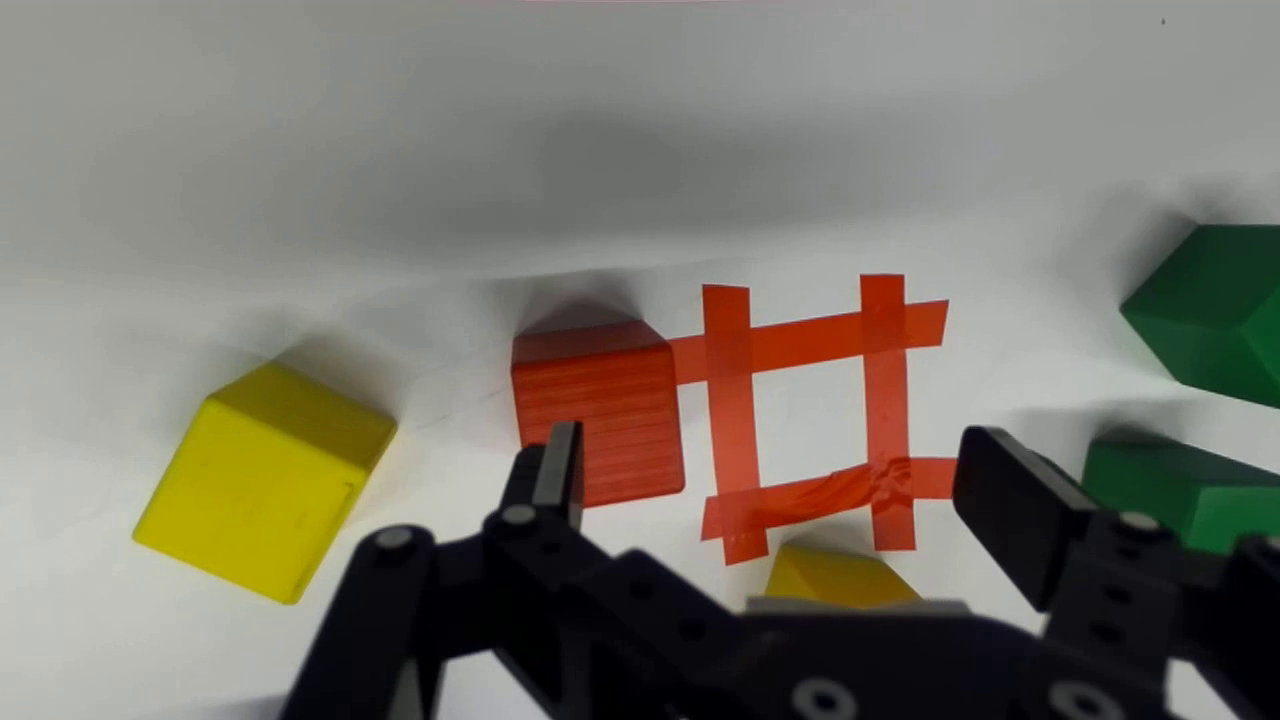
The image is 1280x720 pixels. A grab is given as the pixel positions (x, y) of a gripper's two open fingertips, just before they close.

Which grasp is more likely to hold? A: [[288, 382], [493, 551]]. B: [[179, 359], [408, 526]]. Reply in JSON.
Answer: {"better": "B", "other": "finger_hits_object"}

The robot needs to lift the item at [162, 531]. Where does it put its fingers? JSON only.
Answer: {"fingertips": [[178, 418], [388, 515]]}

